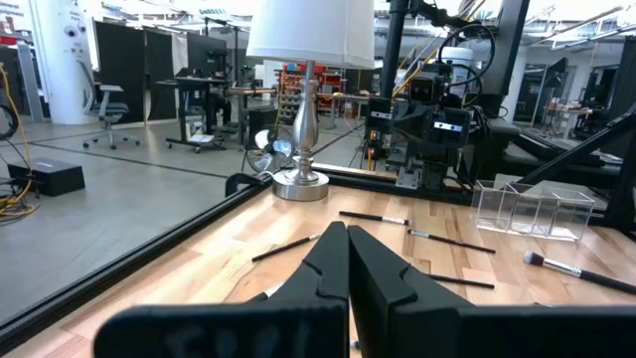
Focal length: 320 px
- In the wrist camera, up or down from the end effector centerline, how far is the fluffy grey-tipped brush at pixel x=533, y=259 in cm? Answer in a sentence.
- The TCP, moving up or down in the tool frame to center on the fluffy grey-tipped brush at pixel x=533, y=259, needs to go 18.0 cm down.
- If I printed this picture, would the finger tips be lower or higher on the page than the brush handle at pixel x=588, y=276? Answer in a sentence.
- The finger tips are higher in the picture.
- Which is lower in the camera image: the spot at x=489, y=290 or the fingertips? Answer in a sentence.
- In the camera image, the spot at x=489, y=290 appears lower than the fingertips.
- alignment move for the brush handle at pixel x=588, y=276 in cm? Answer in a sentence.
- The lateral and vertical move bringing the gripper in line with the brush handle at pixel x=588, y=276 is 31.4 cm right and 18.5 cm down.
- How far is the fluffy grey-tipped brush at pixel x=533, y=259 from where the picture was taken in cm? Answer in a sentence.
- In camera coordinates, the fluffy grey-tipped brush at pixel x=533, y=259 has a depth of 41.4 cm.
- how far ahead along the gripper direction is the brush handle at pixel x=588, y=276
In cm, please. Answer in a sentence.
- In the pointing direction, the distance still to close between the jaws and the brush handle at pixel x=588, y=276 is 22.8 cm.
